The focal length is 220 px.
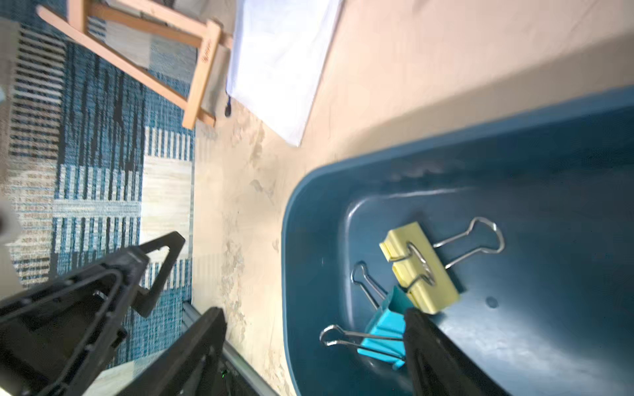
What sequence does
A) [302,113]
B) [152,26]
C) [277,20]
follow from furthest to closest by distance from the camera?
[152,26], [277,20], [302,113]

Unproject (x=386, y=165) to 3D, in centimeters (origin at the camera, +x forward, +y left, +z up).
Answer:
(12.8, -4.2, 1.6)

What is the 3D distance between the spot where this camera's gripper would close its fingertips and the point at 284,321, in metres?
0.09

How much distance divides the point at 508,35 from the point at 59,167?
737mm

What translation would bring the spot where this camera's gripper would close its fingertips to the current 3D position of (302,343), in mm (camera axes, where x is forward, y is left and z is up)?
(81, 9, -58)

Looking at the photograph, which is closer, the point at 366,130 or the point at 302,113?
the point at 366,130

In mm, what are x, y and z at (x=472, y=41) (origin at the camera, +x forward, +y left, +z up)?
(146, -104, 95)

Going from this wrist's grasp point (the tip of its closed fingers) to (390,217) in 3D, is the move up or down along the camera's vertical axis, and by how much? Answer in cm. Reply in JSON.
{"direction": "up", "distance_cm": 3.4}

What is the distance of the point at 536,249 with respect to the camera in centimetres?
12.0

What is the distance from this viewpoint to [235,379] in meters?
0.35

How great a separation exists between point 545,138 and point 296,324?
0.18 meters

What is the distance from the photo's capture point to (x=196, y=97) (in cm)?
42.2

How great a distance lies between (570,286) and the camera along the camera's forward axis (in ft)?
0.36

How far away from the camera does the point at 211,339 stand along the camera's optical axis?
0.283 ft

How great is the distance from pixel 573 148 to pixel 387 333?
13.6cm

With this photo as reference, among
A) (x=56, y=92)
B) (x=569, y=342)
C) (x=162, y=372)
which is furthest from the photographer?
(x=56, y=92)

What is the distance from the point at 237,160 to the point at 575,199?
1.304ft

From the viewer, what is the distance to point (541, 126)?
78 millimetres

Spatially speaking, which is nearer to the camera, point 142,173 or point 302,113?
point 302,113

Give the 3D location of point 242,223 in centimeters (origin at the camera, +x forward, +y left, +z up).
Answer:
(37.8, 12.0, -4.3)

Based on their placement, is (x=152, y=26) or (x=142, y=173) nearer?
(x=152, y=26)

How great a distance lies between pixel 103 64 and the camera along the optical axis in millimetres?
521

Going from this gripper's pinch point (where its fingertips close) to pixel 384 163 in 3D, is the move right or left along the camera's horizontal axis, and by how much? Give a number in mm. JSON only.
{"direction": "right", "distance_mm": 38}

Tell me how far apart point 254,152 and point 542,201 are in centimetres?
33.0

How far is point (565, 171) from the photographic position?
113 millimetres

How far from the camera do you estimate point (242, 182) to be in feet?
1.26

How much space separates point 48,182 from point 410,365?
700 mm
